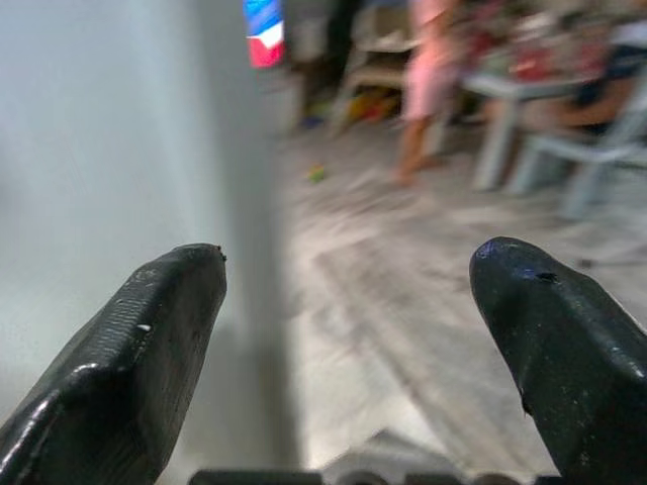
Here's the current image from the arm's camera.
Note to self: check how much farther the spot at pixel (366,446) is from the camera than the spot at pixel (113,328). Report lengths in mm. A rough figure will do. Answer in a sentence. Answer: I'd say 839 mm.
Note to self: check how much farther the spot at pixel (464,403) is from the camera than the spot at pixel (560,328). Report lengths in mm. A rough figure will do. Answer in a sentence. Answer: I'd say 904 mm.
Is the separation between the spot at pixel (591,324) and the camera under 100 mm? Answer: yes
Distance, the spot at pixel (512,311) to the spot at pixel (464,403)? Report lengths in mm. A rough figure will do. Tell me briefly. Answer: Around 1007 mm, point to point.
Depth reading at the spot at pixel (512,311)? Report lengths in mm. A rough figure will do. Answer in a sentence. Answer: The camera is 83 mm from the spot at pixel (512,311).
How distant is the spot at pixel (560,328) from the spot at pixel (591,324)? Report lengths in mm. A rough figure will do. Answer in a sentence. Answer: My estimate is 6 mm.
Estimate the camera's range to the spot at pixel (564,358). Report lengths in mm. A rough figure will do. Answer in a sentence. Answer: I'd say 68 mm.
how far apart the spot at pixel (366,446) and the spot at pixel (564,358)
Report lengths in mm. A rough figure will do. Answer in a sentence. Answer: My estimate is 937 mm.
